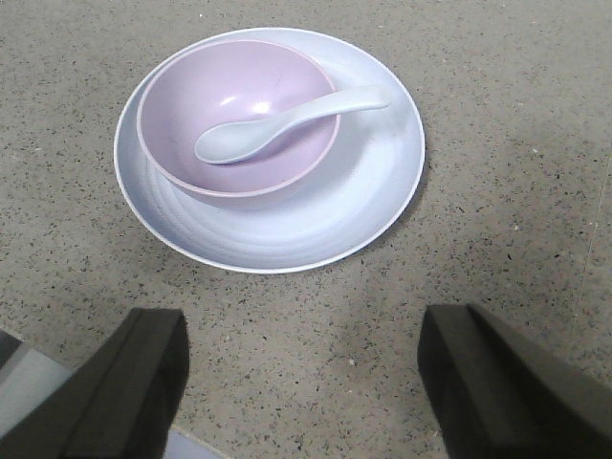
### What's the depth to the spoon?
0.364 meters

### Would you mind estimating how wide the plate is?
0.222 meters

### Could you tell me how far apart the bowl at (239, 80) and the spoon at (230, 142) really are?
0.049 meters

